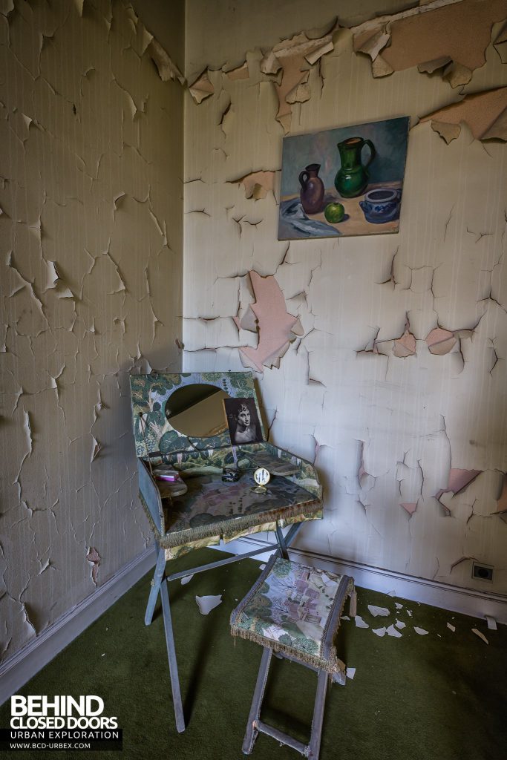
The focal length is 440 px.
**Question:** Would the vanity table make it through a 0.22 meters-wide passage?
**Answer:** No.

**Question:** how long is the thing, the vanity table
Round it.
**Answer:** 1.0 meters.

**Question:** Give the depth of the woman's portrait photo @ <243, 421> relative to the camera. Round it.
**Answer:** 1.4 meters.

**Question:** Measure the straight-line distance from the vanity table @ <203, 481> to the woman's portrait photo @ <243, 421>. Round it.
**Answer:** 0.2 meters.

